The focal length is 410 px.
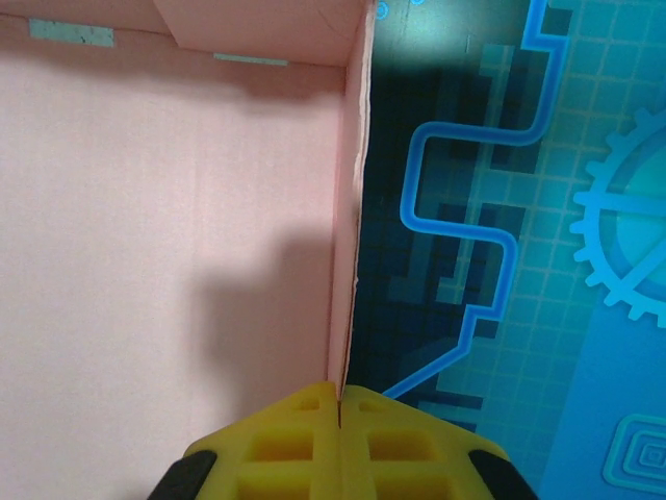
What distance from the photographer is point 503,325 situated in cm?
52.8

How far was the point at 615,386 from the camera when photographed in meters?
0.526

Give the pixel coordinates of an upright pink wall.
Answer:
[347, 208]

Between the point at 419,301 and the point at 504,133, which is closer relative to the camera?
the point at 504,133

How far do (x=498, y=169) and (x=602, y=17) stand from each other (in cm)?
18.4

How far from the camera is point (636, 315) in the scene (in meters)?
0.501

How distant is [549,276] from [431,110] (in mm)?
251

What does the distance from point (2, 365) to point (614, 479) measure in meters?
0.710

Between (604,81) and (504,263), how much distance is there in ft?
0.747

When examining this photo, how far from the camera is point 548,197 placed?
48.3 cm

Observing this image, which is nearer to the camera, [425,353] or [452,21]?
[452,21]

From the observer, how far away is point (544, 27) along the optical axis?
0.440 metres

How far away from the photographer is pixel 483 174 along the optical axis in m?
0.486

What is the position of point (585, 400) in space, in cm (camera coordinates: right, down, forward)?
(33.4, 19.5, 53.6)

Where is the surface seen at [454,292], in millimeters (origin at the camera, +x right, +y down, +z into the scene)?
(154, 49, 526)

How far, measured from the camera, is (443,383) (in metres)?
0.559

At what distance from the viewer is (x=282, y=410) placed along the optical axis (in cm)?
7.8

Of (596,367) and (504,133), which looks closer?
(504,133)
